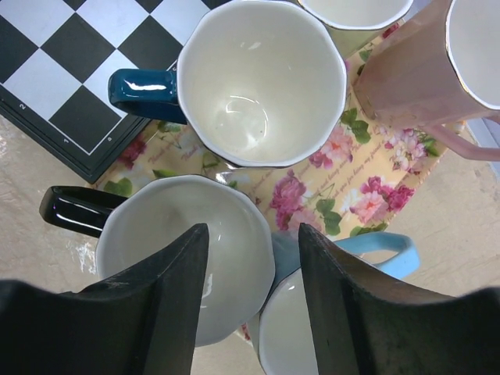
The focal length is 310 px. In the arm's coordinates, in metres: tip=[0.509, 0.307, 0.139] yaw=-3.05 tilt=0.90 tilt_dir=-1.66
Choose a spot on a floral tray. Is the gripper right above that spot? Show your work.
Floral tray: pixel (367, 180)
Going straight down, the gripper lands at: (253, 229)
Error right in the picture ~ 0.133 m
Error up in the picture ~ 0.030 m
Picture right, in the arm's axes = (cos(yaw), sin(yaw)) = (cos(-3.05), sin(-3.05)) = (-0.996, -0.091)
Picture up, in the arm's axes = (-sin(yaw), cos(yaw)) = (0.091, -0.996)
Move = error right * picture right + error up * picture up = 0.133 * (-0.996, -0.091) + 0.030 * (0.091, -0.996) = (-0.130, -0.042) m
Target = tip + move = (0.509, 0.307) + (-0.130, -0.042) = (0.379, 0.265) m
Distance to move = sqrt((-0.130)**2 + (-0.042)**2) = 0.137 m
Lined up (within 0.02 m)? 0.137 >= 0.02, so no
